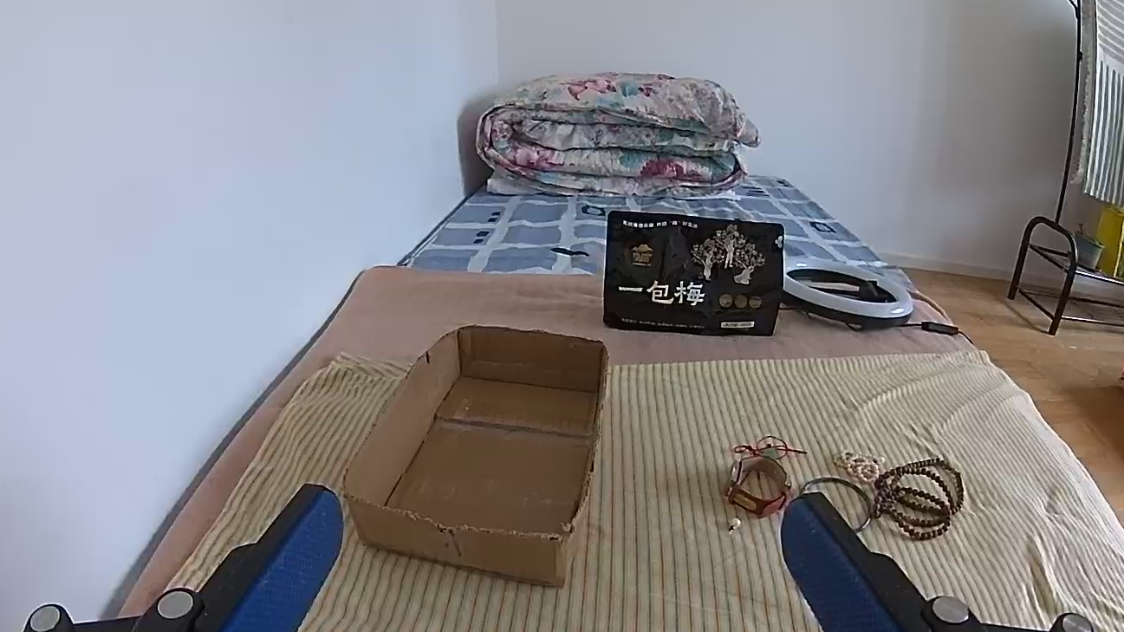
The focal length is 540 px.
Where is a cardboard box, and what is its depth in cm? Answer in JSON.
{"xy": [475, 469], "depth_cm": 45.8}
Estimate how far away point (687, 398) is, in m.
0.56
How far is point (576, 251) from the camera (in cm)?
98.1
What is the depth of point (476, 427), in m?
0.51
